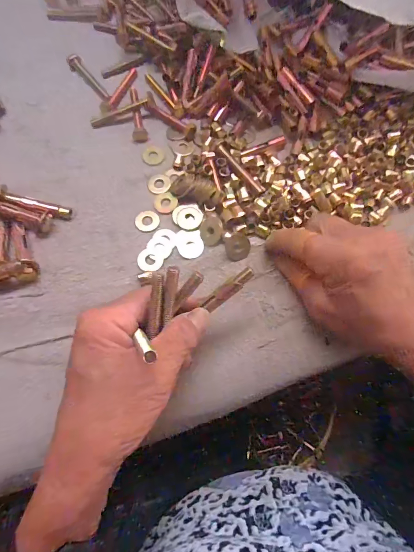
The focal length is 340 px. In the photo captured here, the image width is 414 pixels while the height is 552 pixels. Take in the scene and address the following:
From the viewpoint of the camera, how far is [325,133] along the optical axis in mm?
311

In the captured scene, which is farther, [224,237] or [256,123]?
[256,123]

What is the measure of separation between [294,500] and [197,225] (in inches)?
9.44

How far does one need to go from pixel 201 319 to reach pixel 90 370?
0.071 meters

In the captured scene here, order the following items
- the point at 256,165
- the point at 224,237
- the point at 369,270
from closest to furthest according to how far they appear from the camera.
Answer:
1. the point at 369,270
2. the point at 224,237
3. the point at 256,165

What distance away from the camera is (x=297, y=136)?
314 millimetres

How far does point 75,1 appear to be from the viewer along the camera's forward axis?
0.368 m

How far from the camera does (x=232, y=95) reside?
31.7 cm

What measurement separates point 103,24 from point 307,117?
0.237 m

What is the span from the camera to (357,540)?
237mm

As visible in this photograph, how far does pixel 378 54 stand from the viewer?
0.312 meters

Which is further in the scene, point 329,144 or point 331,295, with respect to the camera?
point 329,144

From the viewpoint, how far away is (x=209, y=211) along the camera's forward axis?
0.283 m

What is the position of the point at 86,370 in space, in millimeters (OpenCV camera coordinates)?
(-62, 48, 173)

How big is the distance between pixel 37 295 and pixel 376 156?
303 millimetres

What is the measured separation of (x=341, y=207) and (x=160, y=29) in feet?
0.834

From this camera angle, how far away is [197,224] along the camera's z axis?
0.926ft

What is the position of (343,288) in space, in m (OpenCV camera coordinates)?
(0.086, 0.008, 0.213)

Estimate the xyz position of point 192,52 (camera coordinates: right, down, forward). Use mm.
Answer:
(-13, -210, 317)

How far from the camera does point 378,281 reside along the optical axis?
208 millimetres

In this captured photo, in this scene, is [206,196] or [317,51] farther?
[317,51]

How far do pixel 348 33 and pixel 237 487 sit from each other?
0.436m

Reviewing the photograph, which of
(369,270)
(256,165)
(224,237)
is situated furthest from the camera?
(256,165)
